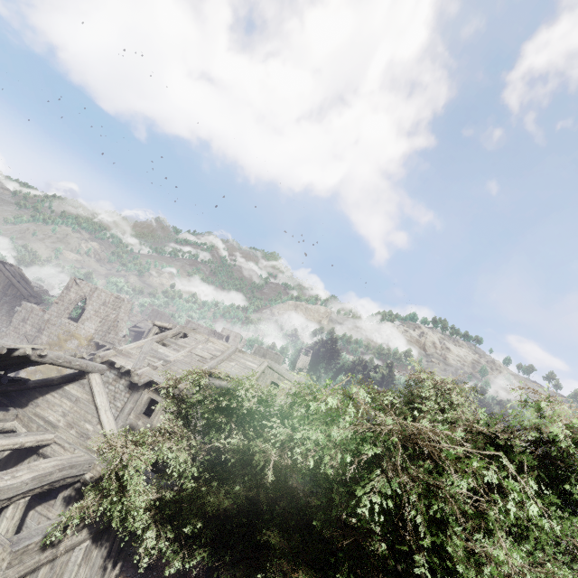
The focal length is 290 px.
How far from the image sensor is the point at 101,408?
448 inches

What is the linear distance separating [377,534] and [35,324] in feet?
132

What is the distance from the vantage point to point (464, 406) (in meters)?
6.52

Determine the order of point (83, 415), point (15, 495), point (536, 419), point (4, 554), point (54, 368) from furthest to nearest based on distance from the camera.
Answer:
point (54, 368) → point (83, 415) → point (15, 495) → point (4, 554) → point (536, 419)

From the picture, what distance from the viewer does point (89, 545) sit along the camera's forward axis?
8336 mm

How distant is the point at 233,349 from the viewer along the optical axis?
19469mm

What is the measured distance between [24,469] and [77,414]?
297 cm

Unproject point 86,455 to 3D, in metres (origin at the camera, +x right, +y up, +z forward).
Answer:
(-7.54, -6.20, 10.75)

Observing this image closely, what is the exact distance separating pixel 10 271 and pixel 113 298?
64.2 ft

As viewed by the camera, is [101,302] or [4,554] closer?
[4,554]

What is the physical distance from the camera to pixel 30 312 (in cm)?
3216

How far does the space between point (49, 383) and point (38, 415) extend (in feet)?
4.19

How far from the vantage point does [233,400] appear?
7.52 m

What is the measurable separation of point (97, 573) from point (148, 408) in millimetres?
12280

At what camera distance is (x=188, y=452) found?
8047mm

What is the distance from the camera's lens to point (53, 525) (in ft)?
19.9

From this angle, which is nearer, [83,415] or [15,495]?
[15,495]

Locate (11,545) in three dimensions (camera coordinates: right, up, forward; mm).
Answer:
(-6077, -5623, 6324)

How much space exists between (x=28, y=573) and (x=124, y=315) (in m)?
32.7

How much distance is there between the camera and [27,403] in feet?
39.9

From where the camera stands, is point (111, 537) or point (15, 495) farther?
point (111, 537)

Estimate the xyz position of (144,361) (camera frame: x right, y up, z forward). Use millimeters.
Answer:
(-7970, -3997, 15891)

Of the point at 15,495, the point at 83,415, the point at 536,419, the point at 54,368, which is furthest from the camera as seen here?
the point at 54,368
